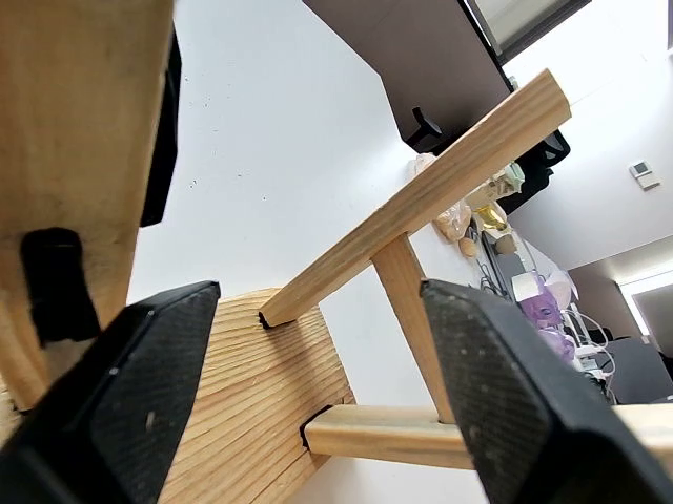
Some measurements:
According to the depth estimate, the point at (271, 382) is 190 millimeters from the camera.
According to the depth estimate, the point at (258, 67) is 330 millimeters from the camera.
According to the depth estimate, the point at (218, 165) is 245 millimeters from the camera.
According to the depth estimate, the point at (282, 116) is 326 millimeters from the camera.
